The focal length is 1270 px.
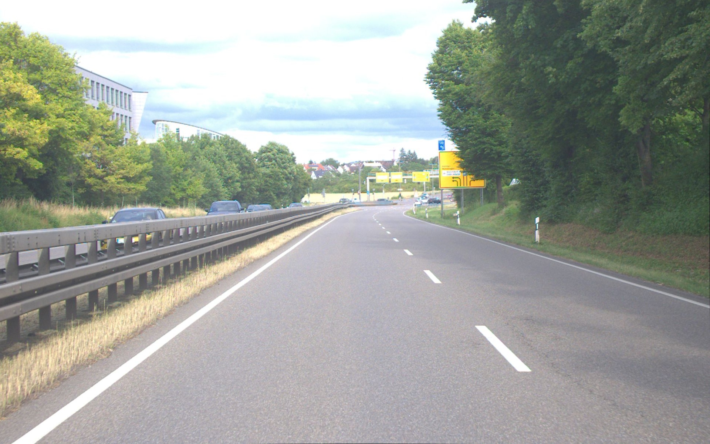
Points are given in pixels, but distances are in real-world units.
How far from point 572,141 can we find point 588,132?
3.39 m

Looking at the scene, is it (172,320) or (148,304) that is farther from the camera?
(148,304)

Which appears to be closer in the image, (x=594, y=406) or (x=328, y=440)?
(x=328, y=440)

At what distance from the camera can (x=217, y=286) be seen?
855 inches

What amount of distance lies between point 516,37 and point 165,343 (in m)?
36.7

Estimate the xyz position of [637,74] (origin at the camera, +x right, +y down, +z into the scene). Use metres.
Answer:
(7.89, -3.94, 35.13)

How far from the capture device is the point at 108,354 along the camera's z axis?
12.2 m

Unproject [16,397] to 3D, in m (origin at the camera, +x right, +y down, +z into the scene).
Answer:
(-2.51, 1.34, 9.48)

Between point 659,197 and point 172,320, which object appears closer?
point 172,320

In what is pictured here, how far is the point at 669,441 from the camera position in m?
8.11

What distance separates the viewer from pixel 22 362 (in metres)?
11.5

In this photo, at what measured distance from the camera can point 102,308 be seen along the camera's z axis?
55.4ft

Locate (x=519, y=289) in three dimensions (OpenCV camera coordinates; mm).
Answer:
(2835, 1217, 21512)

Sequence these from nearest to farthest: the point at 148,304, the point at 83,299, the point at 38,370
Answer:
the point at 38,370, the point at 83,299, the point at 148,304

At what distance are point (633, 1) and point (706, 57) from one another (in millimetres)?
4355

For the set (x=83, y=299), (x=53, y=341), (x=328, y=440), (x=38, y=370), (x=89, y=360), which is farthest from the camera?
(x=83, y=299)

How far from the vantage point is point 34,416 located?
8958 mm

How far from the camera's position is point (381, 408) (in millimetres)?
9323

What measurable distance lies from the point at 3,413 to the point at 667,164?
3999cm

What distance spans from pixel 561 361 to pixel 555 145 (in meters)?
46.0

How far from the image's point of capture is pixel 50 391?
32.6ft

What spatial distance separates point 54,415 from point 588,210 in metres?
49.8

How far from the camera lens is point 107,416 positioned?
9.00m
